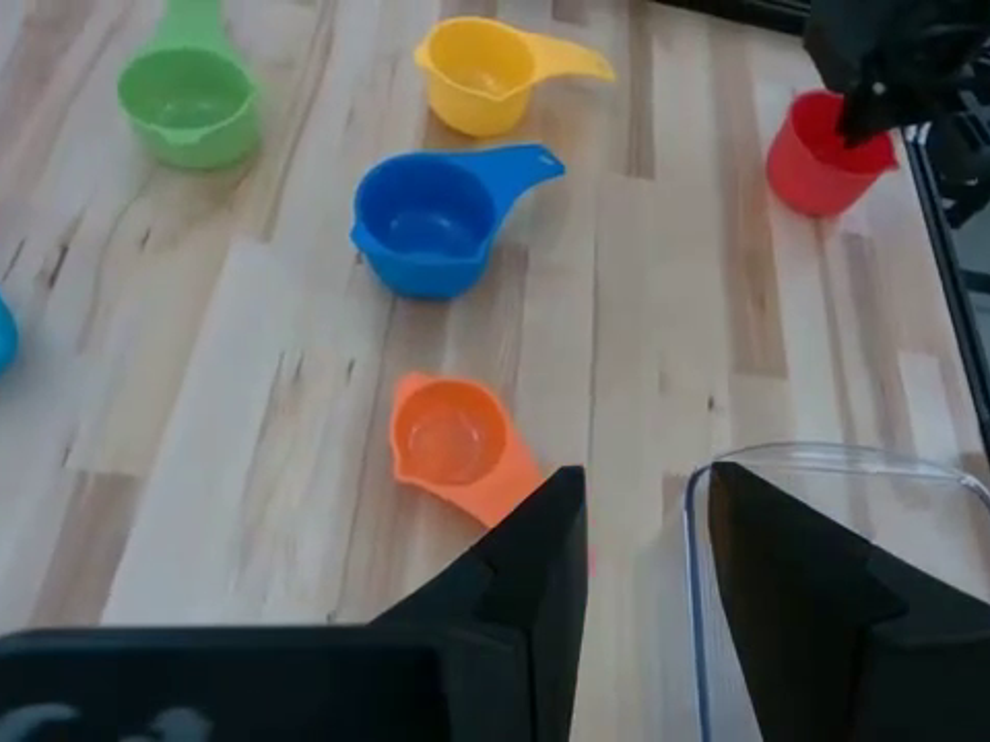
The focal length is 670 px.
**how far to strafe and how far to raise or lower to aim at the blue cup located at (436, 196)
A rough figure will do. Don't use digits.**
Left ten centimetres, up two centimetres.

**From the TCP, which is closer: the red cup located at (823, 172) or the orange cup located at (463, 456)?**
The orange cup.

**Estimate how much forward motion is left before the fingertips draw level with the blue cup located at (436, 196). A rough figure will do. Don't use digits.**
Thirty-three centimetres.

